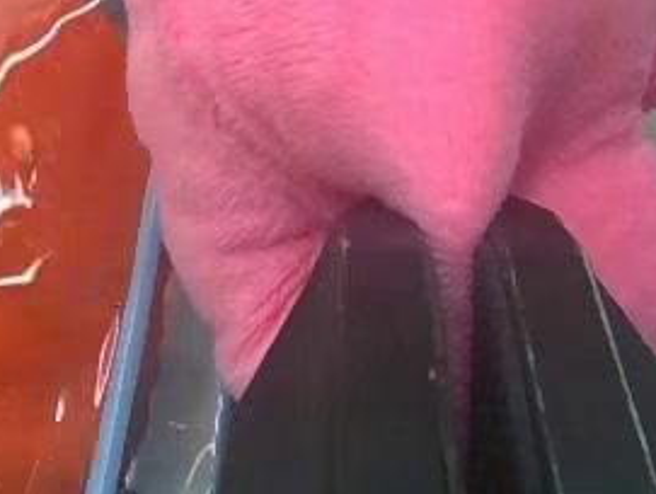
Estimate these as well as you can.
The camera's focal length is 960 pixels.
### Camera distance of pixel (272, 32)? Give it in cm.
It's about 8.5 centimetres away.

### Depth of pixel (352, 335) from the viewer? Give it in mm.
It's 69 millimetres away.

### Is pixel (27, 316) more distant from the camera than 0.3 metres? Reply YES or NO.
NO

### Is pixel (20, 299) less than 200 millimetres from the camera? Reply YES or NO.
YES

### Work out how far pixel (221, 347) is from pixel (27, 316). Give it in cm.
Looks like 4.9 centimetres.

